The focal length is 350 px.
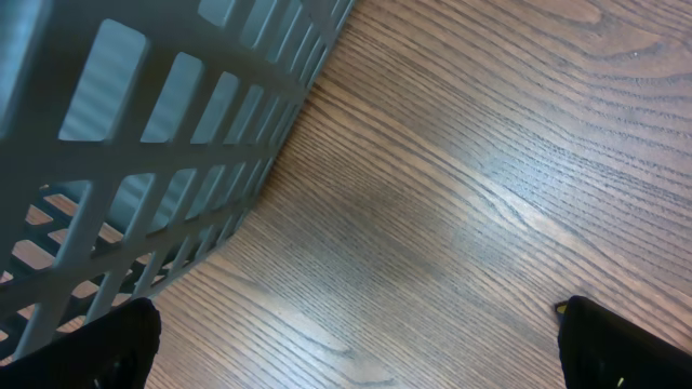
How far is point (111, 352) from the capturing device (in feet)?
0.247

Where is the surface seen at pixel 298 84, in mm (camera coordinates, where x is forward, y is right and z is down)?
(193, -26, -61)

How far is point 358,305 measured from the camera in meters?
0.262

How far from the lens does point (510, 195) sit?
0.235 m

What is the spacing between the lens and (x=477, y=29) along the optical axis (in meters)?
0.230

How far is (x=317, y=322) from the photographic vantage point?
0.270 meters

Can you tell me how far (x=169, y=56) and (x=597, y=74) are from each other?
245mm

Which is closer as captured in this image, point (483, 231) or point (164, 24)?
point (164, 24)

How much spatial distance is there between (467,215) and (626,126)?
11.2 centimetres

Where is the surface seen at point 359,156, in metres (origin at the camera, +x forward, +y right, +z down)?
(0.252, 0.009, -0.029)

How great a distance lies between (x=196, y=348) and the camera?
11.50 inches

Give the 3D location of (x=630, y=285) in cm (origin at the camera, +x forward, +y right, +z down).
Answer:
(22.7, 18.5, 5.9)

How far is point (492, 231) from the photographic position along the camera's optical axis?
0.786 feet

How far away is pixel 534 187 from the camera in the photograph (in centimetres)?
23.2

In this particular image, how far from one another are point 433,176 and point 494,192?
4.2 centimetres

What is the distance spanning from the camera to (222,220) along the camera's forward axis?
0.195 metres

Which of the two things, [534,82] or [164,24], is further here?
[534,82]

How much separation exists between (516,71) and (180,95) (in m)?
0.228

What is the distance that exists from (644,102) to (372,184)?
0.178 metres

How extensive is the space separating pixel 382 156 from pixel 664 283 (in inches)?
7.86
